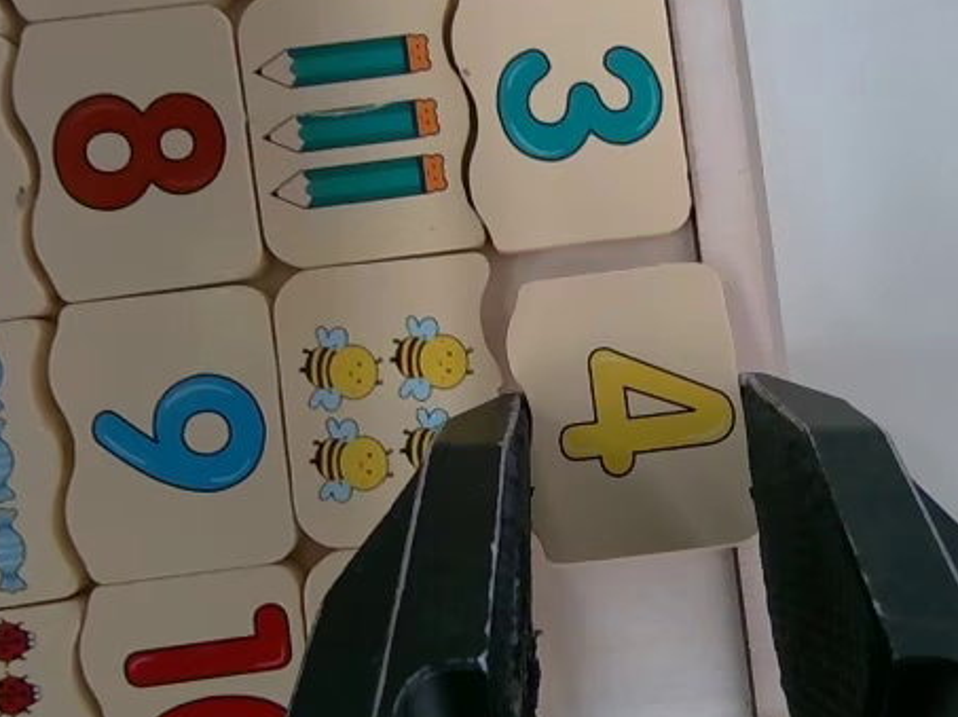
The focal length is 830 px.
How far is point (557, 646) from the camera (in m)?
0.109
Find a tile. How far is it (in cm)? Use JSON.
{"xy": [356, 100], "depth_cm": 10.5}
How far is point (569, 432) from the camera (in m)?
0.097
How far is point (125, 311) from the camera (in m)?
0.104
